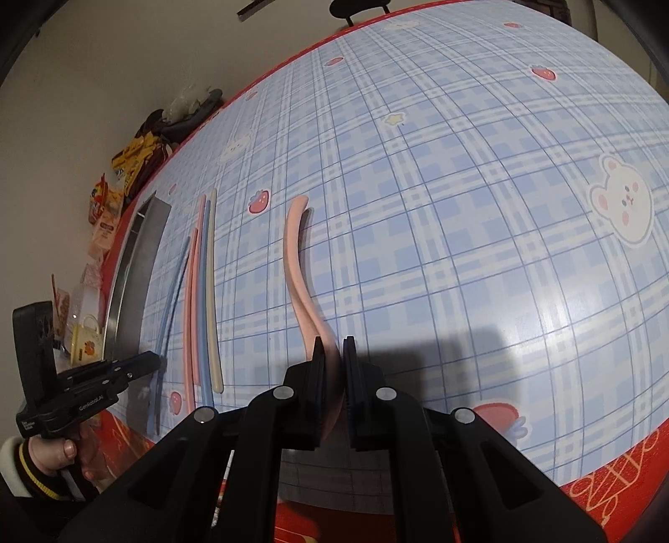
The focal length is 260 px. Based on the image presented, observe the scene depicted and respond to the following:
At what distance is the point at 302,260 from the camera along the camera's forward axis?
0.545ft

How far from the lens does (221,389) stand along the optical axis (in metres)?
0.164

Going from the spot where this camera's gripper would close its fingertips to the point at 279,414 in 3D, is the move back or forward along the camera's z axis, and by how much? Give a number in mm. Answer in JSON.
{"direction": "back", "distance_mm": 64}

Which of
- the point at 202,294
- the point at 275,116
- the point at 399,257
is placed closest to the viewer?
the point at 399,257

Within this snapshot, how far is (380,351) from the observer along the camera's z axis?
0.400ft

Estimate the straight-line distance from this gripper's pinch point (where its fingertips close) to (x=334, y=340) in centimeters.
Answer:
0.6

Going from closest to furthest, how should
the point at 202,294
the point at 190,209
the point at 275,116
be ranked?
1. the point at 202,294
2. the point at 275,116
3. the point at 190,209

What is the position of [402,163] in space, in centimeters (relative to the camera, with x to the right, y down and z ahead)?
(4.5, -7.5, 15.2)

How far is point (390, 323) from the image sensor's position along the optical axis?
0.124 metres

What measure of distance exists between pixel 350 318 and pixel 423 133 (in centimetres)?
13.5

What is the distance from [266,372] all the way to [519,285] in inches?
5.95

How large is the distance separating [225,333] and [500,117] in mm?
257

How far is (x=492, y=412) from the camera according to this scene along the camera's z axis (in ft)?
0.280

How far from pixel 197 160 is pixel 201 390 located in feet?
1.235

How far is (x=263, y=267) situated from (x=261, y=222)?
4.3cm

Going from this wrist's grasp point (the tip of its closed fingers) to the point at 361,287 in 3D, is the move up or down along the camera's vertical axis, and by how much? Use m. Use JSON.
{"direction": "up", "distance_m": 0.031}

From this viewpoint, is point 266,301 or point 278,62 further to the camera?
point 278,62

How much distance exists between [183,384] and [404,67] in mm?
377

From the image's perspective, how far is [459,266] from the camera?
0.115m

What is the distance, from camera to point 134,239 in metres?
0.354

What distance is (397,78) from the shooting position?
0.616 feet

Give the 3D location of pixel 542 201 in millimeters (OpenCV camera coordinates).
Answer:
(112, -41, 99)

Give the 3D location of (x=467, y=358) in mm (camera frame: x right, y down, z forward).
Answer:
(60, 36, 100)

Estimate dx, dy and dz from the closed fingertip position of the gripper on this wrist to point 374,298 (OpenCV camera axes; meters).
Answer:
(0.020, -0.026, 0.004)

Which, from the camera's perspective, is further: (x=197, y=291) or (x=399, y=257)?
(x=197, y=291)

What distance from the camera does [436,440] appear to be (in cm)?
5.9

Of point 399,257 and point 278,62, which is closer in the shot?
point 399,257
